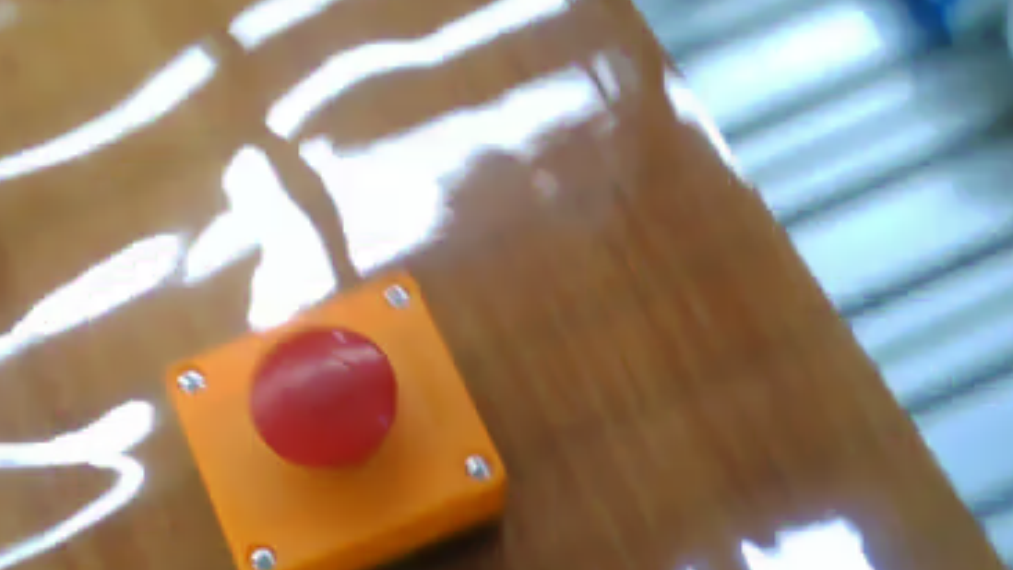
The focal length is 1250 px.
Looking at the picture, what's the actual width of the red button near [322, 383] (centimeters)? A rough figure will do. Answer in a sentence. The red button near [322, 383] measures 4 centimeters across.
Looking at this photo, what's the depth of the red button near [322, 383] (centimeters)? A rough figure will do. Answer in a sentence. The red button near [322, 383] appears at a camera distance of 31 centimeters.
